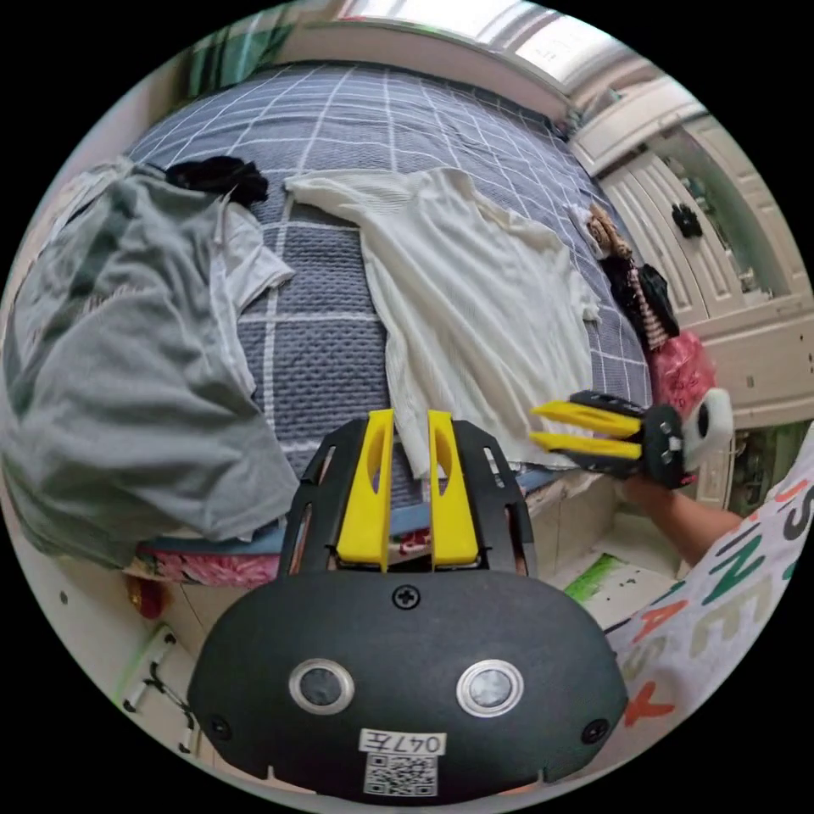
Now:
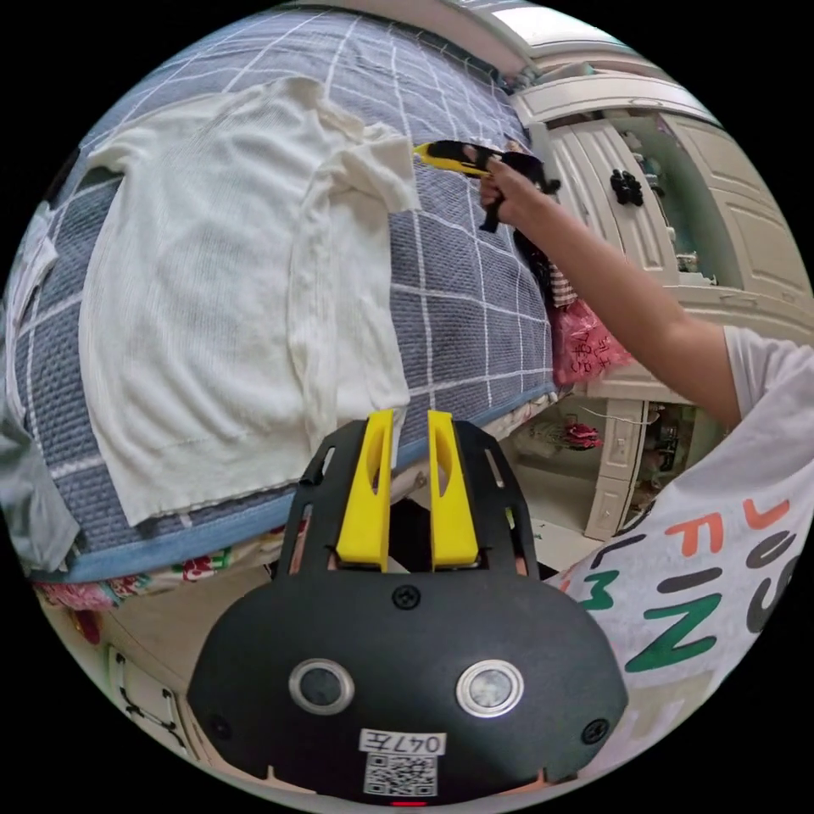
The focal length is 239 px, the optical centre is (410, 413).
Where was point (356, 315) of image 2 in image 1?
[534, 364]
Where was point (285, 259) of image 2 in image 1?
[495, 323]
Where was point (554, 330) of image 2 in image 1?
[651, 371]
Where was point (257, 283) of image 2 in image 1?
[483, 338]
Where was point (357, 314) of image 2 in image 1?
[535, 363]
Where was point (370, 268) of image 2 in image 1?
[537, 331]
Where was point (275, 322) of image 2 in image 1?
[496, 365]
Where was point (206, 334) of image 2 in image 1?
[457, 366]
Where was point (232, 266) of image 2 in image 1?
[466, 323]
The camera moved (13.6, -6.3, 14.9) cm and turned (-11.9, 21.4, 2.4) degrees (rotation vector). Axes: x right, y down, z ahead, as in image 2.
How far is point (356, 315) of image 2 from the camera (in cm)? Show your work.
In image 1: (534, 364)
Lens distortion: too large to triangulate
Estimated depth ≈ 28.5 cm
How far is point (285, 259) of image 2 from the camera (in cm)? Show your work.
In image 1: (495, 323)
Lens distortion: too large to triangulate
Estimated depth ≈ 21.3 cm
